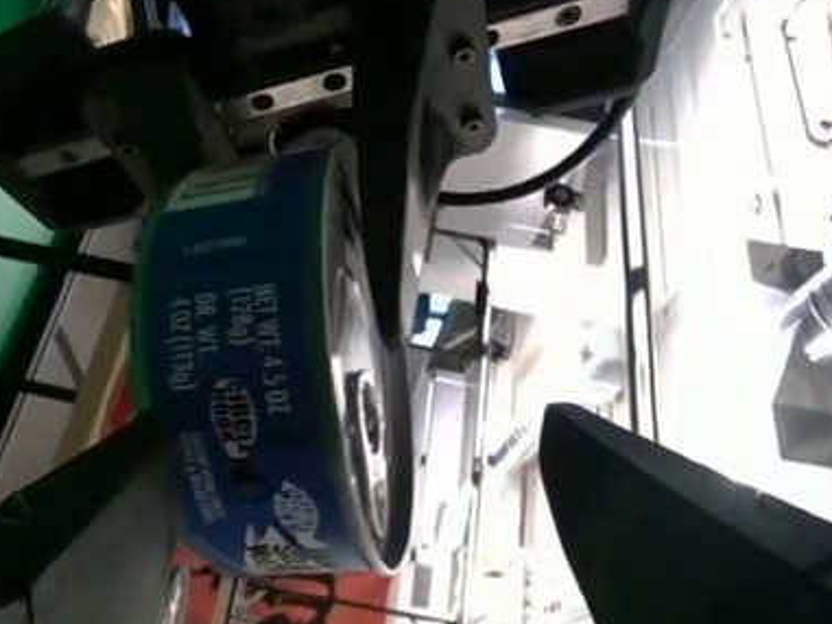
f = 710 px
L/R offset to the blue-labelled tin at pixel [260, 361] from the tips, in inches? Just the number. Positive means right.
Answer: -0.7
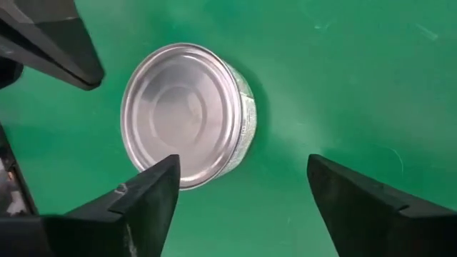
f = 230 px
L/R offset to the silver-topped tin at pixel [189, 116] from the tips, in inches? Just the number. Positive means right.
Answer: -1.3
